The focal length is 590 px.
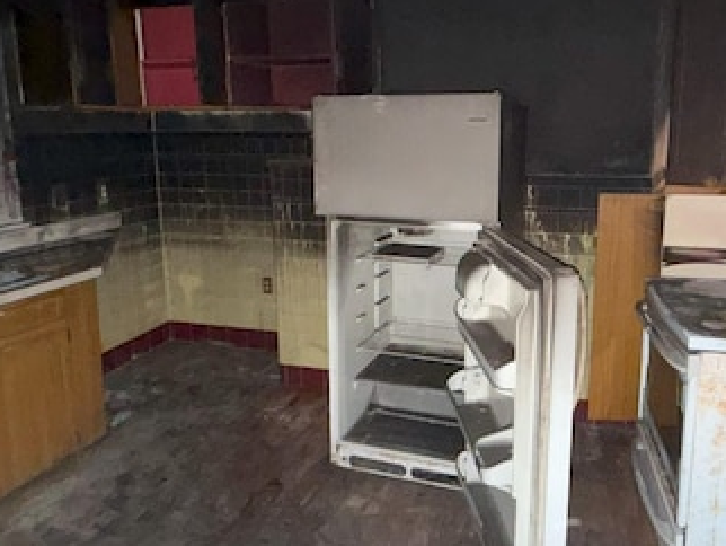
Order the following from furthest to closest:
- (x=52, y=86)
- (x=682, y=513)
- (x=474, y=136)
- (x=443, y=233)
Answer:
1. (x=52, y=86)
2. (x=443, y=233)
3. (x=474, y=136)
4. (x=682, y=513)

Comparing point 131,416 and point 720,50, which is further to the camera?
point 131,416

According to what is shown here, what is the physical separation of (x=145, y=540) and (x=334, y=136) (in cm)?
168

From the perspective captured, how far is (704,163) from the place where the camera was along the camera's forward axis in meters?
2.52

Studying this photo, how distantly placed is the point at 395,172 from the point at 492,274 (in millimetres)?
572

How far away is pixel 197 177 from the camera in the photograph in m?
3.98

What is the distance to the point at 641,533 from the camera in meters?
2.18

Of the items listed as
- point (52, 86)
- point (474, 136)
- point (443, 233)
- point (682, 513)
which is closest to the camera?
point (682, 513)

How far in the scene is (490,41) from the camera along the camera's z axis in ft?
9.10

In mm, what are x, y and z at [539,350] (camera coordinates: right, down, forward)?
(489, 202, 1555)

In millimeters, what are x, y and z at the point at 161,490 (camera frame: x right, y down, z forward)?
(-807, 882, 2628)

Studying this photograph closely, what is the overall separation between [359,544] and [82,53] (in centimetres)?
284

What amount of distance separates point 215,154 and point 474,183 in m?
2.19

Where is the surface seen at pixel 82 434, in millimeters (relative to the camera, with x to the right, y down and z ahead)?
(-1260, 719, 2942)

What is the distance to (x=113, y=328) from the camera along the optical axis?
3.84m

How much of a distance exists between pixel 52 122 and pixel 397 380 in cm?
225

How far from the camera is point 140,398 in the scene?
3.47m

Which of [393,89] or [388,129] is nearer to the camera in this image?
[388,129]

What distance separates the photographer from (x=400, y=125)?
90.9 inches

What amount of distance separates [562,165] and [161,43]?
8.14 feet

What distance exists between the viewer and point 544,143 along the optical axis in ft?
9.15

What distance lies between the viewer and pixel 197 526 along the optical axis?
2.39 meters

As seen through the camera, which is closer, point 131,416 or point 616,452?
point 616,452
